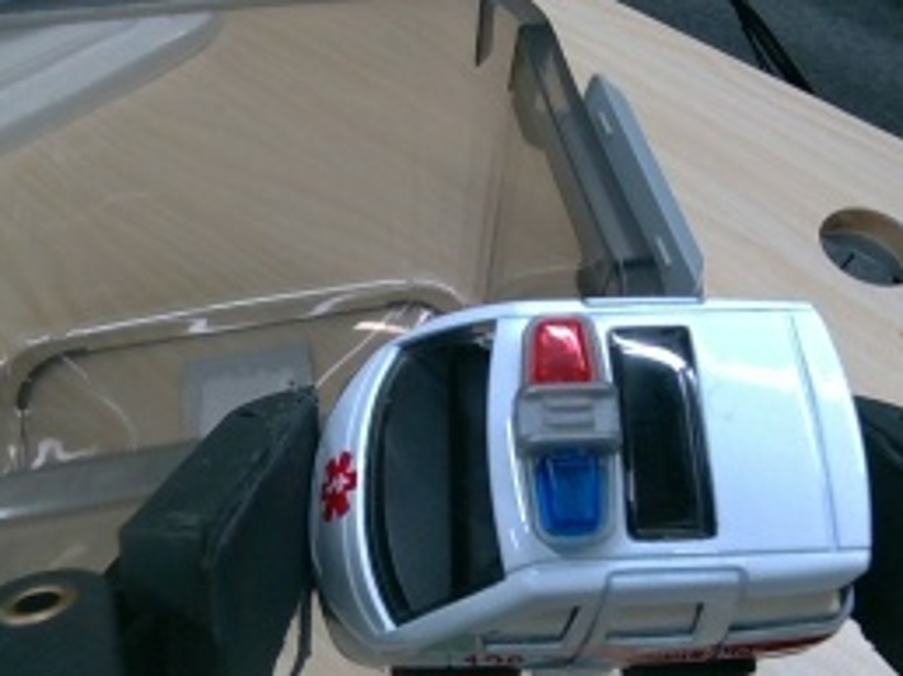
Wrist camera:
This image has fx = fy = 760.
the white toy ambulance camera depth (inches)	3
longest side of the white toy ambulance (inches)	2
